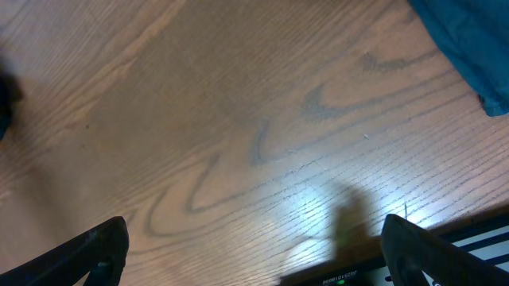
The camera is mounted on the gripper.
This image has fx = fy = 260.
the garment located at (465, 23) left-right relation to gripper: Right.
the garment located at (465, 23) along-axis offset from the fingertips: 7 inches.
in-hand camera vertical offset from the gripper axis to the garment located at (465, 23): Up by 3 inches.
